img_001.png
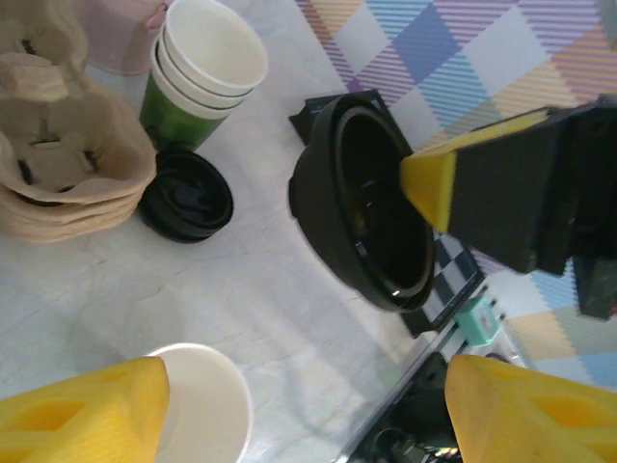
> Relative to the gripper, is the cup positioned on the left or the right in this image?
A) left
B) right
A) left
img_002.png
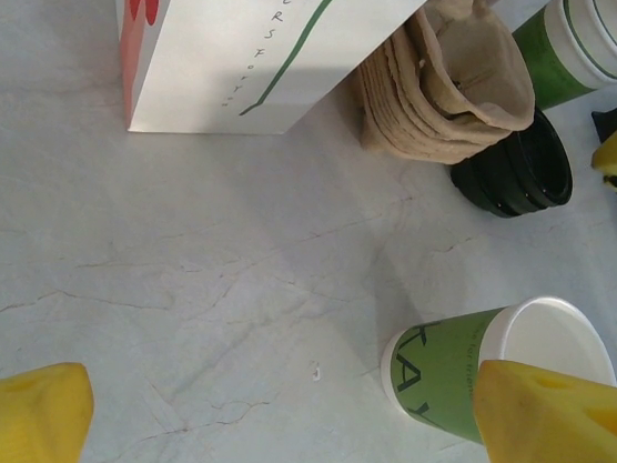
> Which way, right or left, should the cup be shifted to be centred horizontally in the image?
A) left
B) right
A) left
